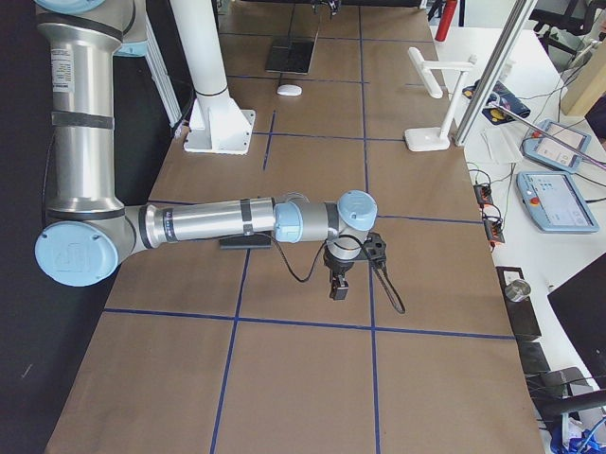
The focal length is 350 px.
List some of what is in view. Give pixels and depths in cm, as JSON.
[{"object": "black mouse pad", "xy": [243, 241], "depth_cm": 115.1}, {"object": "white computer mouse", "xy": [289, 90], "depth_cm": 163.0}, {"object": "aluminium frame post", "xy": [520, 14], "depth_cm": 101.8}, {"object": "red bottle", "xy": [448, 13], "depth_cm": 199.4}, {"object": "black monitor", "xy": [580, 304], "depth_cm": 89.8}, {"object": "office chair", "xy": [555, 20], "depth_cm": 310.9}]
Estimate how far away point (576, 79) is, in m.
1.661
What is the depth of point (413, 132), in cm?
145.2
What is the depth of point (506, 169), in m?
1.507
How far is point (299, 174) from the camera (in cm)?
134.9
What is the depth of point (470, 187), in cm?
131.1
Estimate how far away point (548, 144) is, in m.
1.540
